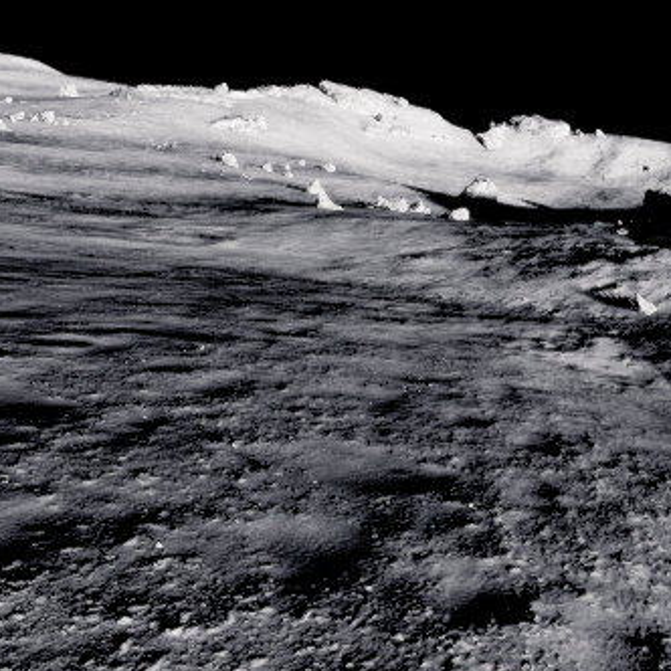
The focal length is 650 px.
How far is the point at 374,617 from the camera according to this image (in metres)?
4.21

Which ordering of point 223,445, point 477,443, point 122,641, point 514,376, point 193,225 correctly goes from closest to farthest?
1. point 122,641
2. point 223,445
3. point 477,443
4. point 514,376
5. point 193,225

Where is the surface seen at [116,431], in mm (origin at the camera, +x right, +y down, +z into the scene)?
(-2140, 928, 6787)

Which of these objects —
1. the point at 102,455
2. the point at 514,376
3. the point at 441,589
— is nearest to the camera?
the point at 441,589

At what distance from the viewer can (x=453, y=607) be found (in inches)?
173

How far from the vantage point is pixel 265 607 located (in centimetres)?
421

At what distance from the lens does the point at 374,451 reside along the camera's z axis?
23.0 ft

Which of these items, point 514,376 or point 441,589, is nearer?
point 441,589

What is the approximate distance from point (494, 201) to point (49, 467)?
75567 millimetres

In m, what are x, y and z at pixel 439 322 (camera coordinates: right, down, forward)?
(2.65, -0.36, 15.94)

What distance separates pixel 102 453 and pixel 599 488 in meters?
4.96

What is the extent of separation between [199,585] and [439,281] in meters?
18.9

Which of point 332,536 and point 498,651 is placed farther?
point 332,536

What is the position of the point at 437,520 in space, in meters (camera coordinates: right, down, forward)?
(0.90, 1.56, 5.60)

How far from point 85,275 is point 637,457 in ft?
41.6

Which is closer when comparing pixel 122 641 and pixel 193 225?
pixel 122 641

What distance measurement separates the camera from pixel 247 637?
12.9ft

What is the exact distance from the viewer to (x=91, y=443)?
6.43 meters

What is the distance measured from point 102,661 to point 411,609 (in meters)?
1.84

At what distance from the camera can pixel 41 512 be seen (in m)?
5.09

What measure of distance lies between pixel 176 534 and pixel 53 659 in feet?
4.56

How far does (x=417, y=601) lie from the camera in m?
4.42

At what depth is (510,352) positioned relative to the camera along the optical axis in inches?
535
